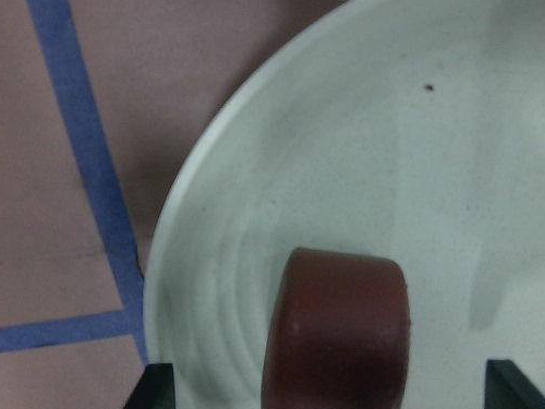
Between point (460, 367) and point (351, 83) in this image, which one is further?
point (460, 367)

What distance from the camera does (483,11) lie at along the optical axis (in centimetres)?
11.6

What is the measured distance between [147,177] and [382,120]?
0.224 feet

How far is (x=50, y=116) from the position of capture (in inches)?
5.48

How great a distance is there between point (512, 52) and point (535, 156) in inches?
1.25

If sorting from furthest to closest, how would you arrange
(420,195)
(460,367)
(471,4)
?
(460,367) > (420,195) > (471,4)

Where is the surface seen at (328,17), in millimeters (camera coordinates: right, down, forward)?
(12, -39, 104)

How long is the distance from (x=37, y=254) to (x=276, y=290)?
7.4cm

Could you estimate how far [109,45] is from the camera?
13.1 centimetres

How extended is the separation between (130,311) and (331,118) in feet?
0.298

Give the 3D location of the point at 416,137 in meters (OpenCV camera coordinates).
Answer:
(0.040, -0.018, 0.138)

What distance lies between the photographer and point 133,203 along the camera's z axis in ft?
0.493

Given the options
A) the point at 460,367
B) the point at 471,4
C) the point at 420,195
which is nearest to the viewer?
the point at 471,4

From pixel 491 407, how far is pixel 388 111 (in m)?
0.088

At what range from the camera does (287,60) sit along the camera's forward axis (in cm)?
10.7

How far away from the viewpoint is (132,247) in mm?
156

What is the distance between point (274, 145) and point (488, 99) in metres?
0.060

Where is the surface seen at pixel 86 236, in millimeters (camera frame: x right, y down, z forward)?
(-56, 9, 155)

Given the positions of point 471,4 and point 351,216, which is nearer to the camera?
point 471,4

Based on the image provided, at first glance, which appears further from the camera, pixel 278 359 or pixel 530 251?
pixel 530 251

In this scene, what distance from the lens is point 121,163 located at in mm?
145

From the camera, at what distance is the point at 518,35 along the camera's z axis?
123 mm

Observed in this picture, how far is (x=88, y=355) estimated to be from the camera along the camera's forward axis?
0.174m
